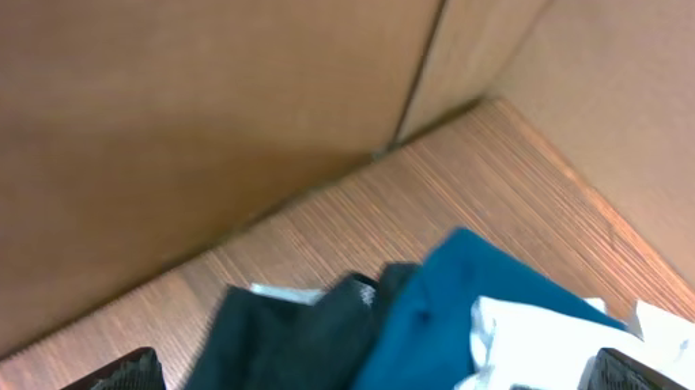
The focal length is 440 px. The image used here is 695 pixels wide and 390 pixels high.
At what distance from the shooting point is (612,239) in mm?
310

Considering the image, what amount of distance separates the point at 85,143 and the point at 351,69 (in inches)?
4.67

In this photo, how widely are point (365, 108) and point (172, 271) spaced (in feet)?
0.451

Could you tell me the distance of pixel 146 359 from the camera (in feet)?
0.298

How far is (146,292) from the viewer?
0.233m

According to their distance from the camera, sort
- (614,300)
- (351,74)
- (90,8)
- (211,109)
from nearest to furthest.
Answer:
(90,8) → (211,109) → (351,74) → (614,300)

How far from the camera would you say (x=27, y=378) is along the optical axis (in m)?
0.205

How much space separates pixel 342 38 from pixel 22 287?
16.5 centimetres

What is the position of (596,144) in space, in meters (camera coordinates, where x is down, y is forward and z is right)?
(-0.037, 0.313, 0.184)

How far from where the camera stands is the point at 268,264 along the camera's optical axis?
0.828 feet

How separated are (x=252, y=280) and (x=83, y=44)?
149mm

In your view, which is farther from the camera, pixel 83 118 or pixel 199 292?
pixel 199 292

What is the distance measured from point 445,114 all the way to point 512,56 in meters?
0.069

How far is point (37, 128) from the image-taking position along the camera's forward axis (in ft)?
0.448

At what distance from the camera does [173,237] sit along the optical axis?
22.3cm

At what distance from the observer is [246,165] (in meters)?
0.218

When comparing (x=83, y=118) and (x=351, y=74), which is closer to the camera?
(x=83, y=118)

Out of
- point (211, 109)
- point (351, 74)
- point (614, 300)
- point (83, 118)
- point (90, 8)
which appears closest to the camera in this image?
point (90, 8)

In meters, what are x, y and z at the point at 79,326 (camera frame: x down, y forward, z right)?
(0.064, 0.220, -0.129)

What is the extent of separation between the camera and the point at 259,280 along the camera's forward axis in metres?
0.246

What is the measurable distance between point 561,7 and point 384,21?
0.524 feet

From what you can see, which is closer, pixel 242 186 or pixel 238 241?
pixel 242 186

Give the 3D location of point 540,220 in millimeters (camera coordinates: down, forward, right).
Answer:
(19, 305, 138)
